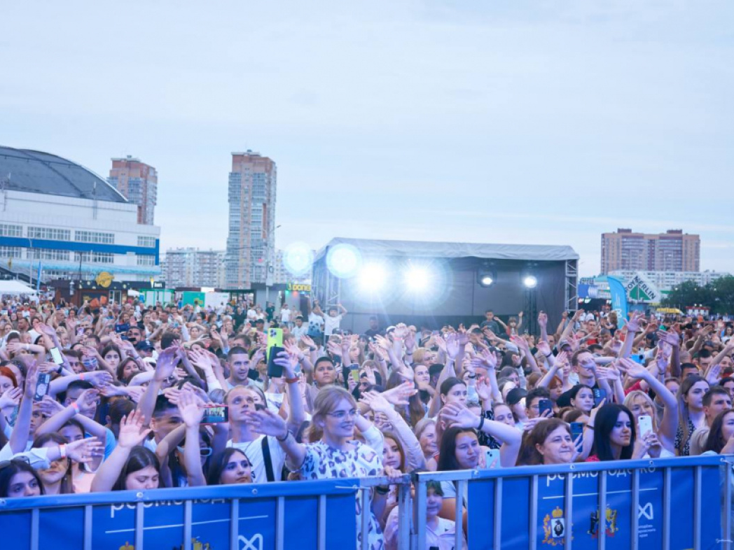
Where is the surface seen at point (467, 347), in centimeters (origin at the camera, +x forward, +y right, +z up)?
(1039, 134, -97)

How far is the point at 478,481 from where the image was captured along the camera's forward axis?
3988mm

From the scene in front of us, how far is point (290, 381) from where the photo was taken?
5231 millimetres

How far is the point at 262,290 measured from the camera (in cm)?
4028

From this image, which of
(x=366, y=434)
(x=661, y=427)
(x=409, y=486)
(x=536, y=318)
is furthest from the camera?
(x=536, y=318)

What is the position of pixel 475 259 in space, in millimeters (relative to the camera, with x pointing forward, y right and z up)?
(22269, 3120, 430)

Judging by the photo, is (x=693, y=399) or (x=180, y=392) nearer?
(x=180, y=392)

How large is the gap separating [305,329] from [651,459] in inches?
529

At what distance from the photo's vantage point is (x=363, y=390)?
309 inches

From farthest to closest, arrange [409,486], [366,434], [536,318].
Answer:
[536,318]
[366,434]
[409,486]

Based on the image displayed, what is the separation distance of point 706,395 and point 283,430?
3.92 m

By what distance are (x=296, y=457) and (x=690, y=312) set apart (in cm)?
5573

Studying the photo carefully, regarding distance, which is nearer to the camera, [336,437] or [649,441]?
[336,437]

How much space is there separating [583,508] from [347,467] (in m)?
1.32

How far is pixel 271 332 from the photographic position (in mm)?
8603

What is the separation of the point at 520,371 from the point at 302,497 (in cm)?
685

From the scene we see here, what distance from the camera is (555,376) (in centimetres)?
910

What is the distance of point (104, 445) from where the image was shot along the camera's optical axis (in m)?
5.28

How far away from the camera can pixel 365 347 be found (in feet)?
48.3

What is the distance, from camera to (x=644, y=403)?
6400mm

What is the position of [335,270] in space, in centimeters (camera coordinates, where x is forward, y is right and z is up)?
(2117, -85, 12)

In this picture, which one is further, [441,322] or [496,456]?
[441,322]

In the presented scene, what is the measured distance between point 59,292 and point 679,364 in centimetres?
4645
